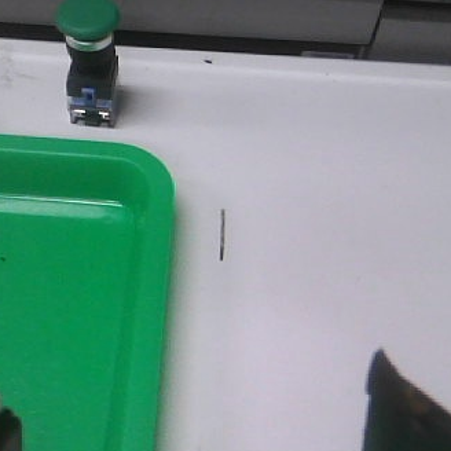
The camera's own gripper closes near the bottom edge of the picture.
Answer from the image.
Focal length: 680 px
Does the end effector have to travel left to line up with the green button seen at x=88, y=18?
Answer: yes
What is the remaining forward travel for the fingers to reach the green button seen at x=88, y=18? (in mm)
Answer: Approximately 319 millimetres.
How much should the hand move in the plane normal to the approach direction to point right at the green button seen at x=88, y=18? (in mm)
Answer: Left by 55 millimetres and up by 56 millimetres.
